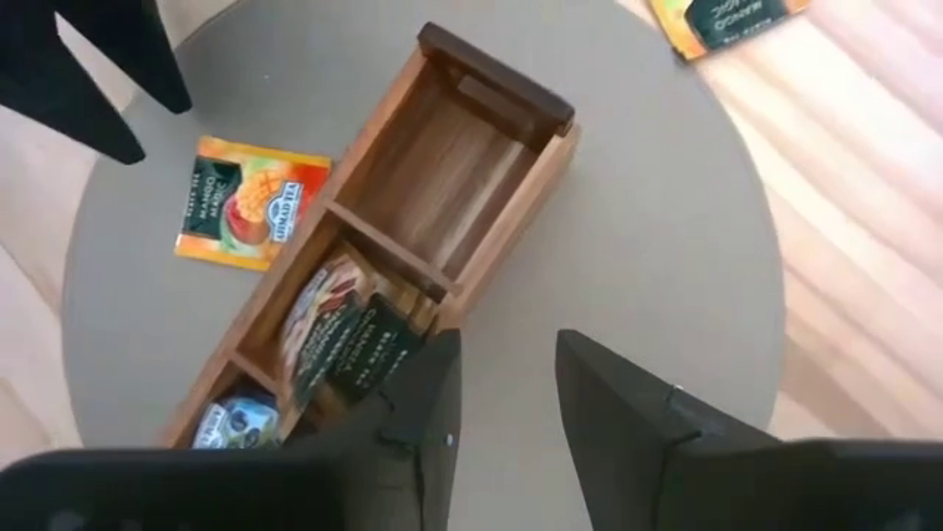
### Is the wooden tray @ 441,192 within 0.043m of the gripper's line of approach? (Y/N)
Y

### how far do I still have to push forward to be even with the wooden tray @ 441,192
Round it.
In the pointing direction, the distance still to close between the jaws and the wooden tray @ 441,192 is 0.14m.

